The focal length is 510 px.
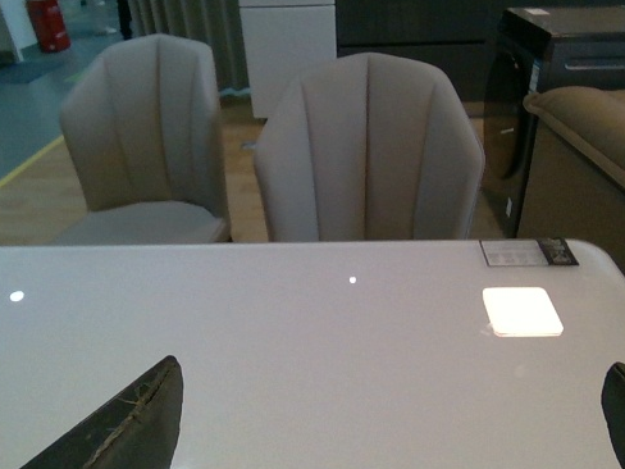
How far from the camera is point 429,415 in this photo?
1.693 feet

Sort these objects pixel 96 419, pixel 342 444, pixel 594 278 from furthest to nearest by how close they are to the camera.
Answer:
pixel 594 278 > pixel 342 444 > pixel 96 419

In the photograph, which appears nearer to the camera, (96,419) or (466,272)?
(96,419)

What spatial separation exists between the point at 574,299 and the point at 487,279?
120mm

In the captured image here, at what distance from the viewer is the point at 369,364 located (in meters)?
0.590

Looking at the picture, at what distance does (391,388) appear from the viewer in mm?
554

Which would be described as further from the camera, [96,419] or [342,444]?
[342,444]

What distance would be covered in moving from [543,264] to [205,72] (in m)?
0.904

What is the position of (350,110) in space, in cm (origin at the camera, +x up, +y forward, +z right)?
(24.6, 103.1, 7.7)

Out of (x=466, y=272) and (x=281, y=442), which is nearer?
(x=281, y=442)

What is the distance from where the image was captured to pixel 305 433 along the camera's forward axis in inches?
19.81

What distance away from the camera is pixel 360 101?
1031mm

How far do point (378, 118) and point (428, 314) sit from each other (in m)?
0.497

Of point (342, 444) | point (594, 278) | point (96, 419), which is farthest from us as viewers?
point (594, 278)

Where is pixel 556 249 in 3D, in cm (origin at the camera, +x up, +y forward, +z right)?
(-2.3, 78.8, 39.0)

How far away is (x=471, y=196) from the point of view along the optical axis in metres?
0.963

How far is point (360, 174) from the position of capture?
1.053 meters

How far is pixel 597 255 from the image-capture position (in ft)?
2.516

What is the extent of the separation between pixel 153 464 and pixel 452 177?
0.948 metres

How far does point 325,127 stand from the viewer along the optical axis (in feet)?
3.388

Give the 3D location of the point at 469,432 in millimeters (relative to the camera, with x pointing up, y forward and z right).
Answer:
(-200, 495, 159)

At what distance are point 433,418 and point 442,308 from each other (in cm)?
19.2

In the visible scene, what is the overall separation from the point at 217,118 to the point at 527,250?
838mm
